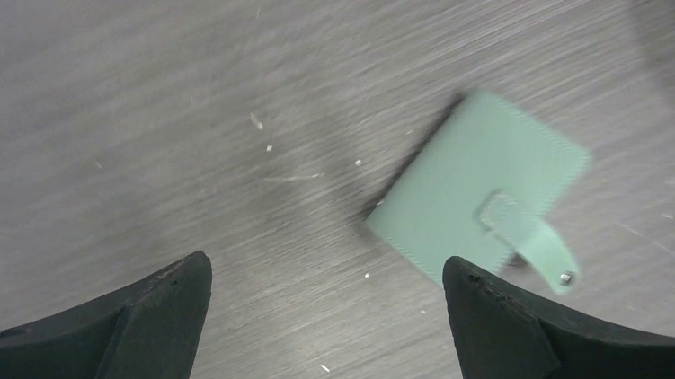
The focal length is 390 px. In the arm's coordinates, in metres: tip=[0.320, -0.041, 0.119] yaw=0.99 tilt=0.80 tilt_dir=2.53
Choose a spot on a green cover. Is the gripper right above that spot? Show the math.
Green cover: pixel (495, 155)
Where the gripper would land: (323, 233)
Offset right in the picture ≈ 0.097 m
Offset up in the picture ≈ 0.047 m
Picture right, in the arm's axes = (cos(yaw), sin(yaw)) = (cos(0.99), sin(0.99)) = (0.549, 0.836)
Picture up, in the arm's axes = (-sin(yaw), cos(yaw)) = (-0.836, 0.549)
Move = offset right × picture right + offset up × picture up = 0.097 × (0.549, 0.836) + 0.047 × (-0.836, 0.549) = (0.014, 0.107) m
New position = tip + move = (0.320, -0.041) + (0.014, 0.107) = (0.334, 0.066) m
Length of the move = √(0.014² + 0.107²) = 0.108 m
Lined up (within 0.02 m)? 0.108 ≥ 0.02, so no
